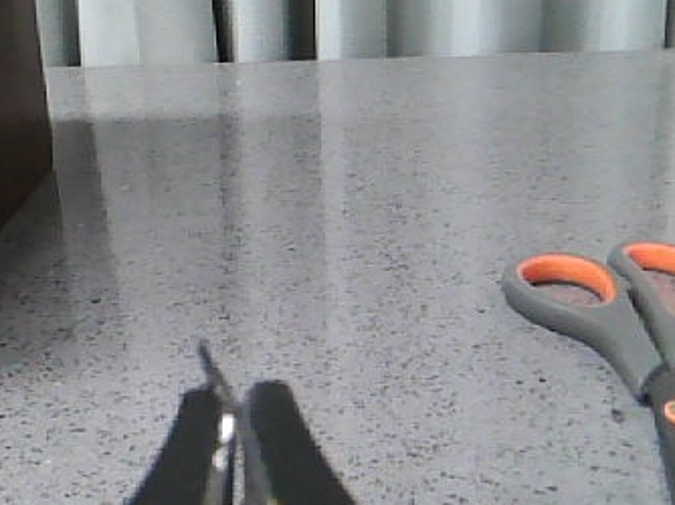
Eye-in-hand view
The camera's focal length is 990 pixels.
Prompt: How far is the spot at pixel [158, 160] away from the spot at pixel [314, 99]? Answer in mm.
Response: The actual distance between the spot at pixel [158, 160] and the spot at pixel [314, 99] is close to 145 millimeters.

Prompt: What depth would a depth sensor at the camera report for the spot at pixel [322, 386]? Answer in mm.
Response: The spot at pixel [322, 386] sits 326 millimeters from the camera.

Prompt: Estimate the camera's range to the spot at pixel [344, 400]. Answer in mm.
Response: The spot at pixel [344, 400] is at a depth of 318 millimeters.

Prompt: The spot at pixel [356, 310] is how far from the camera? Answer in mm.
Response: In camera coordinates, the spot at pixel [356, 310] has a depth of 375 millimeters.

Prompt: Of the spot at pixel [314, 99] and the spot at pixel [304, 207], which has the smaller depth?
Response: When the spot at pixel [314, 99] and the spot at pixel [304, 207] are compared by distance to the camera, the closer is the spot at pixel [304, 207].

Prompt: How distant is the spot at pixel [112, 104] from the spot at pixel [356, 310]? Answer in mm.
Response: The estimated distance from the spot at pixel [112, 104] to the spot at pixel [356, 310] is 340 millimeters.

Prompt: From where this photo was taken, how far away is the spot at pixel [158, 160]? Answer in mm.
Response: The distance between the lens and the spot at pixel [158, 160] is 543 millimeters.

